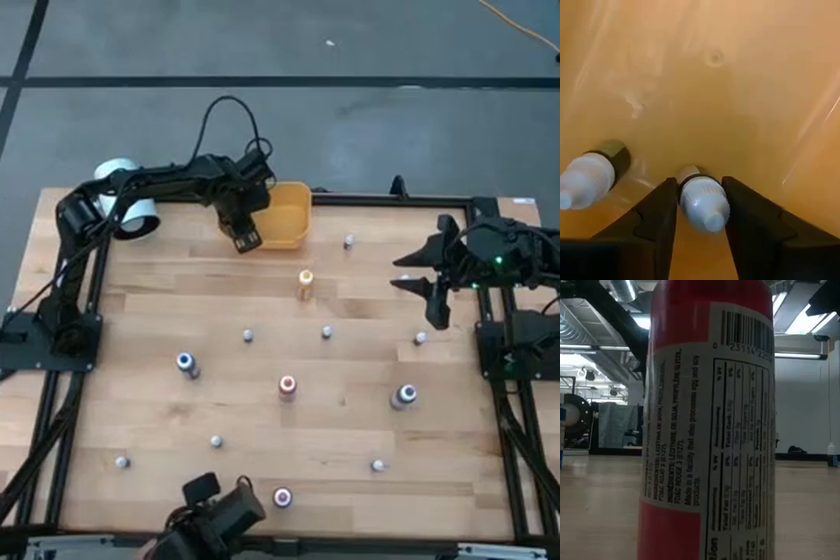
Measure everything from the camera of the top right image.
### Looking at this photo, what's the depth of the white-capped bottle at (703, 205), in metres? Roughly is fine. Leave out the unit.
0.08

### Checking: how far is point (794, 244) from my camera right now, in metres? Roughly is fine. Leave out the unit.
0.06

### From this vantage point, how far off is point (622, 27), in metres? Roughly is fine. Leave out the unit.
0.11

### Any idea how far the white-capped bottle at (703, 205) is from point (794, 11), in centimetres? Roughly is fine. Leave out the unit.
9

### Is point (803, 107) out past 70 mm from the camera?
Yep.

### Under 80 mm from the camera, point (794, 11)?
Nope.

